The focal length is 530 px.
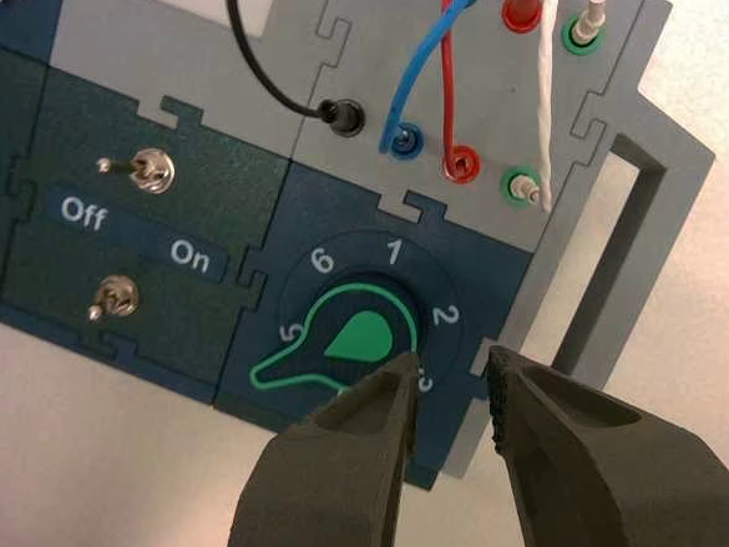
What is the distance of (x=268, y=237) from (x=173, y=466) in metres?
0.204

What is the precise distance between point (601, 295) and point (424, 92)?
103 mm

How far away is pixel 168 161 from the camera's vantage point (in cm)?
21.3

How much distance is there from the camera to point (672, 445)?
7.5 cm

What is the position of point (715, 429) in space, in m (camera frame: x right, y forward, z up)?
(0.199, 0.279, -0.089)

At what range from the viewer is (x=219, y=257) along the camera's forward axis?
21.7 centimetres

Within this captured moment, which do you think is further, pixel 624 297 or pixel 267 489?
pixel 624 297

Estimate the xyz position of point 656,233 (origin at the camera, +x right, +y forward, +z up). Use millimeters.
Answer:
(109, 186, 15)

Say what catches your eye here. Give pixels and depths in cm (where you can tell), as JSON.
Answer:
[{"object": "black wire", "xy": [262, 76]}, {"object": "green knob", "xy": [354, 337], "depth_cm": 19.2}, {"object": "white wire", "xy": [542, 100]}, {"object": "red socket", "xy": [462, 162], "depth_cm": 19.3}, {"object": "blue wire", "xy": [415, 64]}, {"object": "red plug", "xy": [521, 5], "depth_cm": 17.3}]

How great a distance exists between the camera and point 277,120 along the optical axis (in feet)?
0.667

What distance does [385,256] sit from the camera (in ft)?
0.676

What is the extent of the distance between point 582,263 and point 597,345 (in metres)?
0.088

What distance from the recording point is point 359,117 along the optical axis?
0.638 feet

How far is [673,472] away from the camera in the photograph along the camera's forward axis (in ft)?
0.227

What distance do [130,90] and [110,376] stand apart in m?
0.195

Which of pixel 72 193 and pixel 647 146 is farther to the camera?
pixel 72 193

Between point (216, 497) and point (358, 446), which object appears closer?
point (358, 446)

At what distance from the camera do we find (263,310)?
219mm
